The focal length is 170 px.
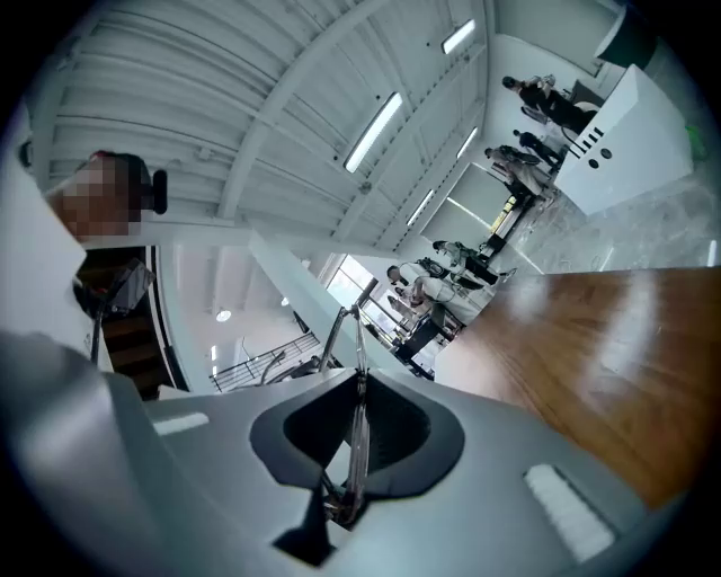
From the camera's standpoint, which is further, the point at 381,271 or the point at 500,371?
the point at 381,271

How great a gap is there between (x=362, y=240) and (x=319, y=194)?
6.004 feet

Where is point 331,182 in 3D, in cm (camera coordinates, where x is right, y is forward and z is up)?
(-42.6, 215.2, 143.9)

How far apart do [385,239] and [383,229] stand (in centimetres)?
45.2

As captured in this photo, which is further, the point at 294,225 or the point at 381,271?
the point at 381,271

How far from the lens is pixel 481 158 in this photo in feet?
12.23

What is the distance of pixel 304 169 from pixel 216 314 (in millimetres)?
5253

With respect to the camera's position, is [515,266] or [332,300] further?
[515,266]

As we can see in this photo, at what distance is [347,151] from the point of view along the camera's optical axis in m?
1.93

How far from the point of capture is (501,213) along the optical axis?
4.01 metres

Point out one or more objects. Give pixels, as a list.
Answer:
- glasses (358, 339)

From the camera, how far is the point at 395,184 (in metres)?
3.25

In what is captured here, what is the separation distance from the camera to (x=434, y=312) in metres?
1.58

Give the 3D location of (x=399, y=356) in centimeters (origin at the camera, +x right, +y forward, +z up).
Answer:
(35.7, 154.0, -69.4)

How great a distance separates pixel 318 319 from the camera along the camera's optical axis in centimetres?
120.6

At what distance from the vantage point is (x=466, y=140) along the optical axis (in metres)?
3.06

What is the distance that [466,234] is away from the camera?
4.68 m

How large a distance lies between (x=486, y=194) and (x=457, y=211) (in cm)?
104.1
